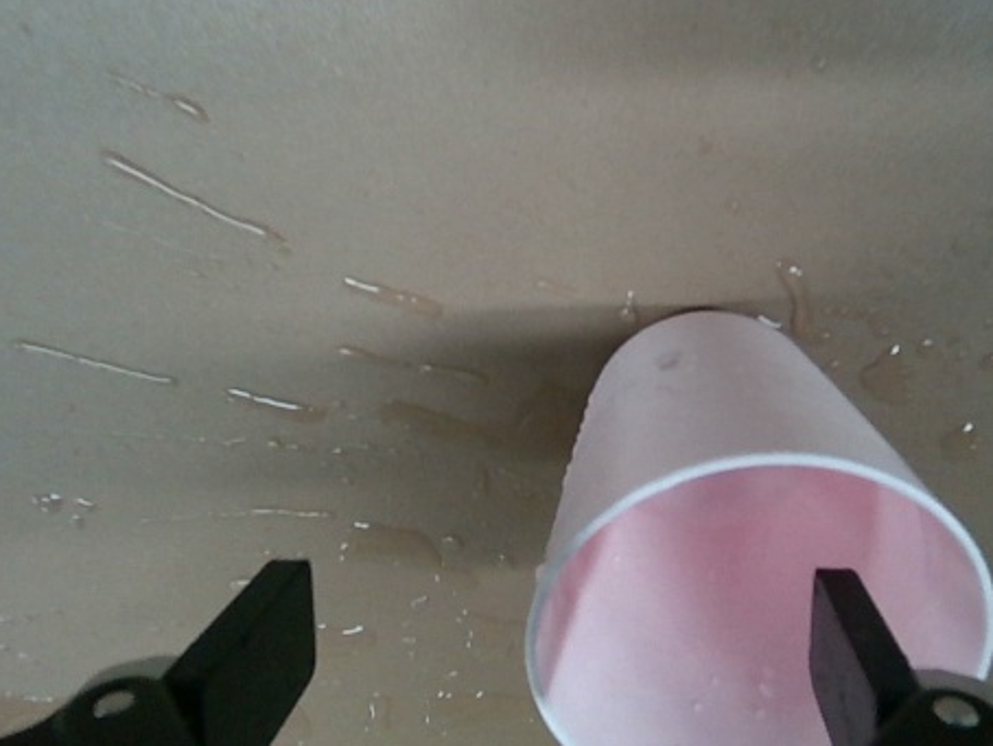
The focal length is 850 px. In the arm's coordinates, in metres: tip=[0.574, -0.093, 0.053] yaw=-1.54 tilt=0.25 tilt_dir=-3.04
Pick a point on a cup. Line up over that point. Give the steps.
Cup: at (670, 611)
Where the gripper would land: (563, 614)
Error right in the picture ≈ 0.021 m
Error up in the picture ≈ -0.018 m
Picture right, in the arm's axes = (cos(yaw), sin(yaw)) = (cos(-1.54), sin(-1.54)) = (0.031, -1.000)
Picture up, in the arm's axes = (-sin(yaw), cos(yaw)) = (1.000, 0.031)
Move = error right × picture right + error up × picture up = 0.021 × (0.031, -1.000) + (-0.018) × (1.000, 0.031) = (-0.017, -0.022) m
Goal = tip + move = (0.574, -0.093) + (-0.017, -0.022) = (0.557, -0.115) m
Distance to move = √((-0.017)² + (-0.022)²) = 0.028 m
Lined up before the move (within 0.02 m)? 0.028 ≥ 0.02, so no
